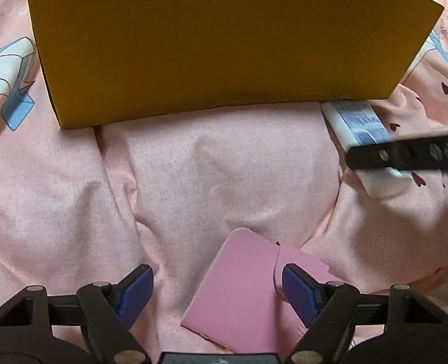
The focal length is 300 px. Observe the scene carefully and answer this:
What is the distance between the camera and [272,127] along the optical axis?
8.29 inches

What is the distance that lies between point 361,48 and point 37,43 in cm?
21.6

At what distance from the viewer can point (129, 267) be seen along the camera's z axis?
0.513ft

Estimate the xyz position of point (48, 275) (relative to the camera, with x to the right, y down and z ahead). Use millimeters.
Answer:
(-92, 48, 134)

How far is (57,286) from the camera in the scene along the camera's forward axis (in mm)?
137

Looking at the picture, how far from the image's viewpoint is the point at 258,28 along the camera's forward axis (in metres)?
0.164

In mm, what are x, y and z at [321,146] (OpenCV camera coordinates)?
(73, -27, 218)

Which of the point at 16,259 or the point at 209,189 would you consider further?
the point at 209,189

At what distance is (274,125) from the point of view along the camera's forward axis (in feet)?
0.697

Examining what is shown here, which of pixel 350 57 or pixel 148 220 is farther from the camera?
pixel 350 57

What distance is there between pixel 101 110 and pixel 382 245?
0.711ft

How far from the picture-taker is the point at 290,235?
0.201m

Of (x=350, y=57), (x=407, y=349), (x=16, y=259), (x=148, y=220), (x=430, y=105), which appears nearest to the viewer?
(x=407, y=349)

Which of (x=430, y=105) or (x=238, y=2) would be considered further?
(x=430, y=105)

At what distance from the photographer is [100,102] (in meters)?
0.174

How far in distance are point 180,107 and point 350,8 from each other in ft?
0.445

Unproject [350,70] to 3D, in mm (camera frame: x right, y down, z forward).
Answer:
(102, -91, 217)

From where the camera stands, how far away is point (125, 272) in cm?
15.5

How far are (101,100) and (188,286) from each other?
13.0 cm

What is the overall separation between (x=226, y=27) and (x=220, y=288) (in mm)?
157

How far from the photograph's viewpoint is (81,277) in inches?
5.72

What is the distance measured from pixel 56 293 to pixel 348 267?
0.617 feet

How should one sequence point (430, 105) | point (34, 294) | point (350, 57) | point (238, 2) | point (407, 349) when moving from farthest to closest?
point (430, 105) → point (350, 57) → point (238, 2) → point (34, 294) → point (407, 349)
